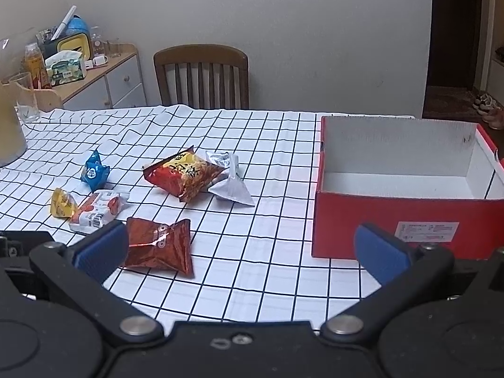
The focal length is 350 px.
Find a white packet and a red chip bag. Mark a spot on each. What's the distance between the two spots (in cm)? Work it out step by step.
White packet: at (231, 188), depth ≈ 54.6 cm
Red chip bag: at (181, 174), depth ≈ 54.7 cm
Offset across the image ≈ 8.2 cm
Depth offset = 54.7 - 54.6 = 0.1 cm
Total distance = √(offset across the image² + depth offset²) = √(8.2² + 0.1²) = 8.2 cm
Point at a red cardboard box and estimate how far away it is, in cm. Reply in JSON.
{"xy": [424, 180], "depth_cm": 55.8}
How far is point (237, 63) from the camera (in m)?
1.369
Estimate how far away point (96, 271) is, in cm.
9.8
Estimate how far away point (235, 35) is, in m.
1.448
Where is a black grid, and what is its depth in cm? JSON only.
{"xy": [256, 271], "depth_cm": 42.9}
